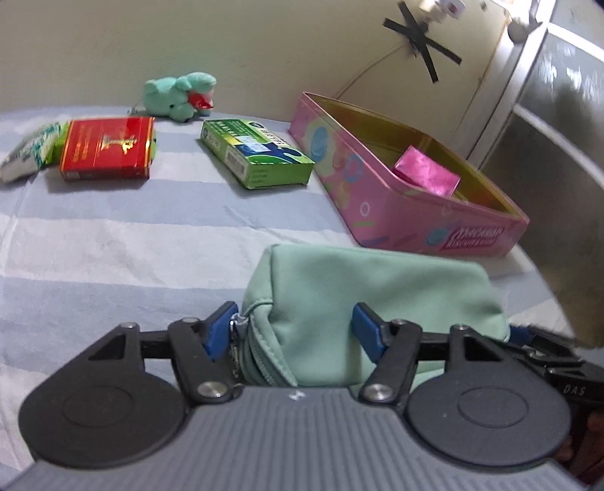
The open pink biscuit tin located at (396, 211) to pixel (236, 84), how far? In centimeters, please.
34.2

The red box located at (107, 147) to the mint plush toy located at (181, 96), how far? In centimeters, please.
17.2

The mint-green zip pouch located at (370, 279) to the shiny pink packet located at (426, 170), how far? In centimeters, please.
30.8

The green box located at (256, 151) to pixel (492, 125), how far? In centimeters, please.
64.9

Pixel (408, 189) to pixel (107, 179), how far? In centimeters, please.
25.8

